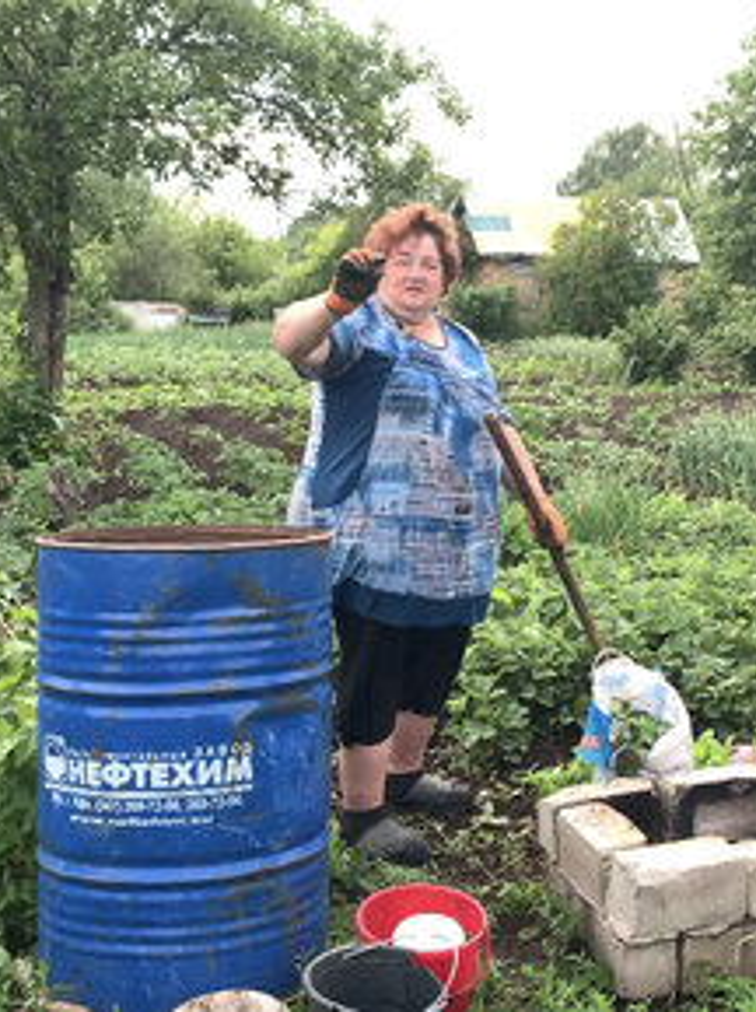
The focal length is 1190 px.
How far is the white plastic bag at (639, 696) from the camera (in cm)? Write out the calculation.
Endpoints: (608, 654), (608, 778)
Physical size: about 28.9 cm
Size in pixels = 778 - 654 = 124 px
Distance = focal length * physical size / size in pixels = 1190 * 28.9 / 124 = 277.3 cm
